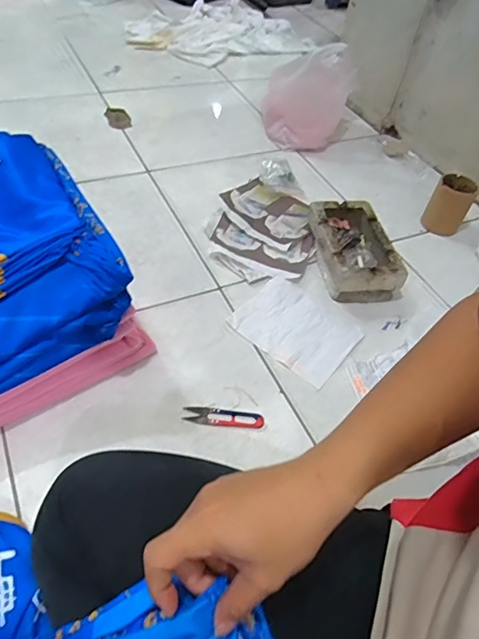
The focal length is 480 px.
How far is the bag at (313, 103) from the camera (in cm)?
115.6
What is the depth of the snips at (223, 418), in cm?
70.6
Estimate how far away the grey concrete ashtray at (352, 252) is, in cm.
93.5
